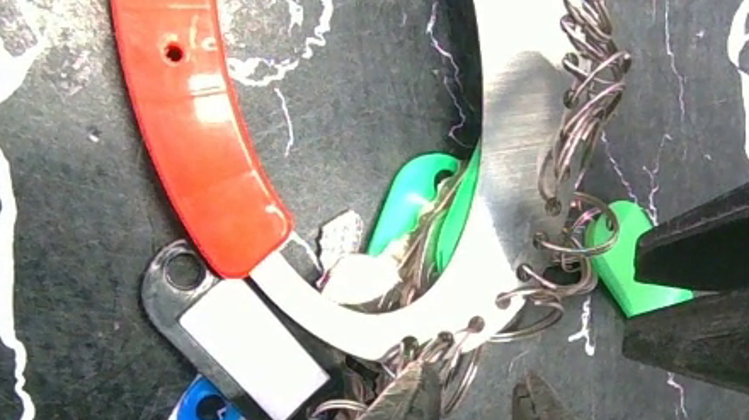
Is the red grip at (234, 216) less than 10 cm away from the gripper tips or not?
A. No
B. Yes
=> B
